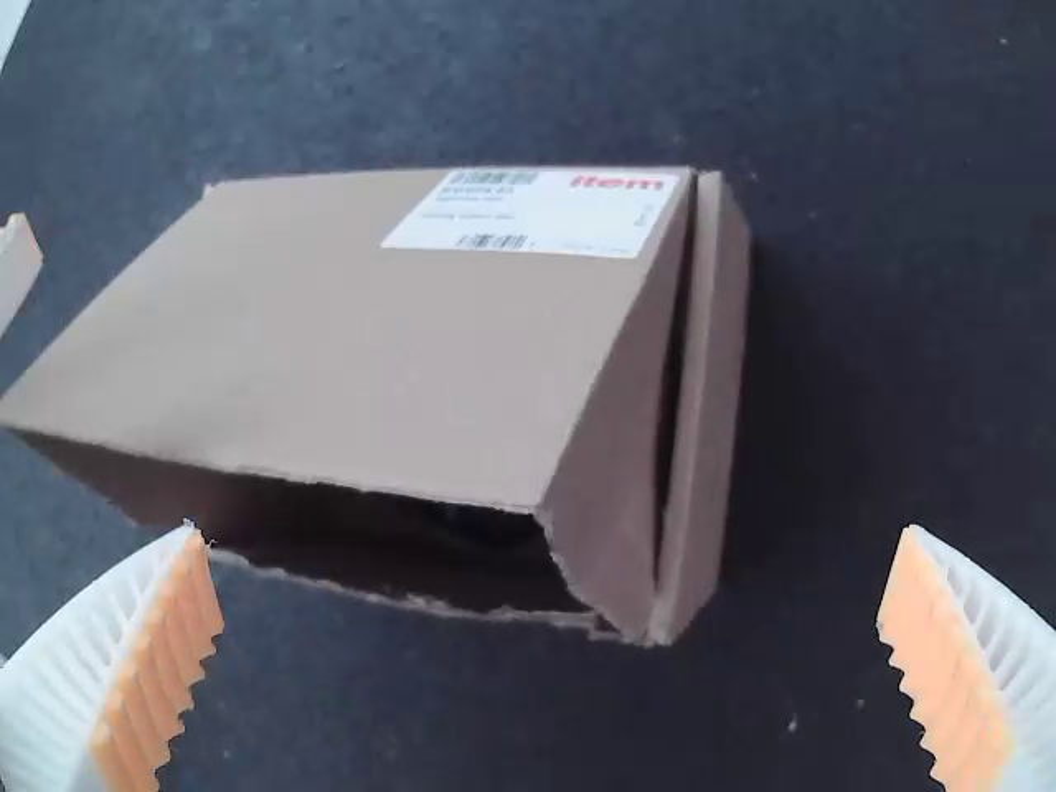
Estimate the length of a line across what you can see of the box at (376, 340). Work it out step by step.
Physical size ≈ 13.4 cm
Endpoints: (347, 590), (396, 172)
Size in the image = √((396 − 347)² + (590 − 172)²) = 421 px
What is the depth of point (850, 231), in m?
0.308
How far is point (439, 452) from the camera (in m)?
0.180
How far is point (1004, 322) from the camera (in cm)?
28.9
